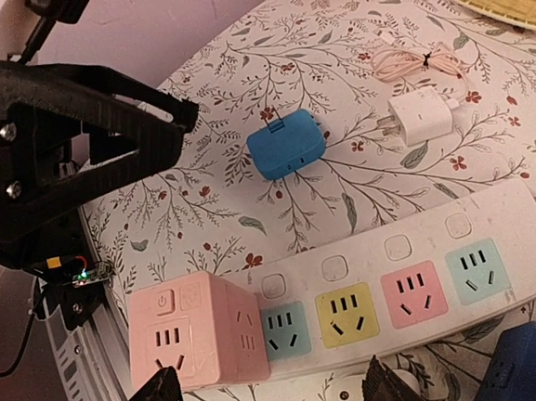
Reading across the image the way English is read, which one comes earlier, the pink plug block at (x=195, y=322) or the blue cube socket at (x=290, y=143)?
The pink plug block
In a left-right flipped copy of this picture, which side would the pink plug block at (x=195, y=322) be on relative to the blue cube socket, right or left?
Right
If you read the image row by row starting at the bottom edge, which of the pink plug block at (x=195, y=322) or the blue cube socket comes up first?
The pink plug block
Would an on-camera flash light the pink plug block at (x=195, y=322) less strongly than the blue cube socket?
No
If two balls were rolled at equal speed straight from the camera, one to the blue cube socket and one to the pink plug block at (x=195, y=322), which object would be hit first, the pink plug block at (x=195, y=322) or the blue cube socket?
The pink plug block
